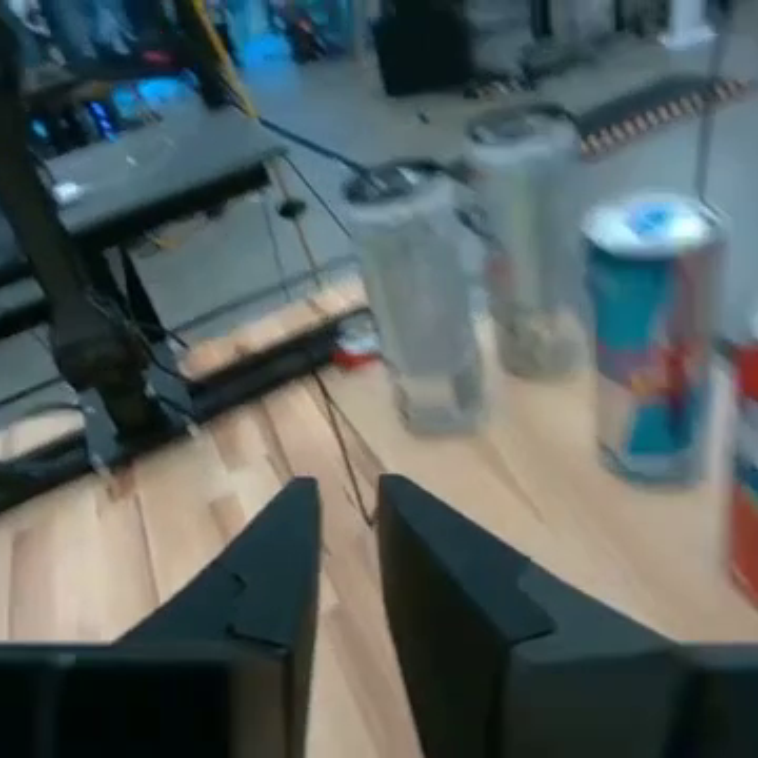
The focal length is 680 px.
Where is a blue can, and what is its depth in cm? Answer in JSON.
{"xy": [653, 232], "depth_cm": 28.0}
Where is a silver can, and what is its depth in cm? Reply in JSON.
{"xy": [401, 196], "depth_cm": 34.5}
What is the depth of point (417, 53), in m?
4.53
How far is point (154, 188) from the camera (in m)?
1.10
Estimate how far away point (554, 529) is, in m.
0.34
